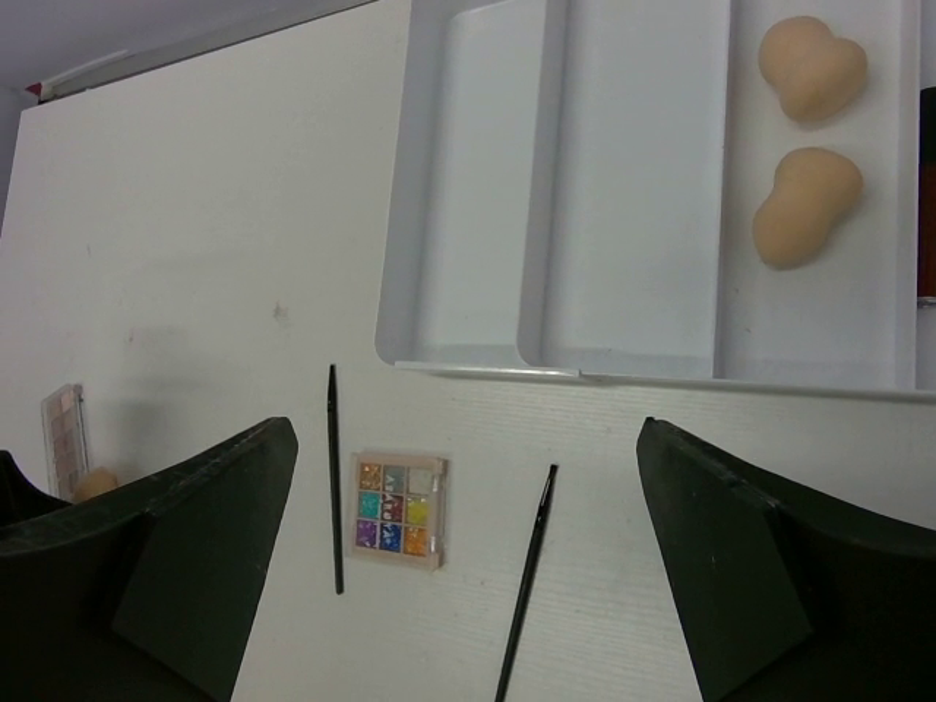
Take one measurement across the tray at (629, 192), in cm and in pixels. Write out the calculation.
Real size ≈ 28.8 cm
Edge pixels: (392, 195), (916, 195)
Apparent size = 916 - 392 = 524 px
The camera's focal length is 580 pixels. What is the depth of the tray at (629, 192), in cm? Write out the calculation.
Distance from the camera = focal length × real size / apparent size = 580 × 28.8 / 524 = 31.9 cm
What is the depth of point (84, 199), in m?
0.616
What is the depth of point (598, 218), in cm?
34.6
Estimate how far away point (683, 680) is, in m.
0.293
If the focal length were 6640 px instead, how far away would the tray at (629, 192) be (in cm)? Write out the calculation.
Distance from the camera = focal length × real size / apparent size = 6640 × 28.8 / 524 = 364.9 cm
